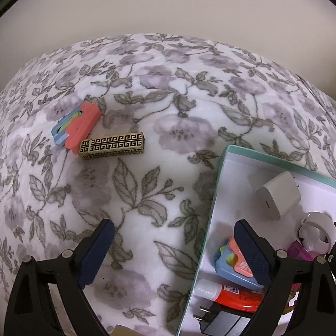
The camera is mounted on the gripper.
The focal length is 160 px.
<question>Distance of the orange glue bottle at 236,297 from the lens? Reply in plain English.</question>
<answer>About 101mm.</answer>
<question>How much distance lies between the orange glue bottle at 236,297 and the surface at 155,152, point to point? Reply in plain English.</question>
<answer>They're about 176mm apart.</answer>
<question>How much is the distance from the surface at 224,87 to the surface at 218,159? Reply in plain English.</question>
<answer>Around 124mm.</answer>
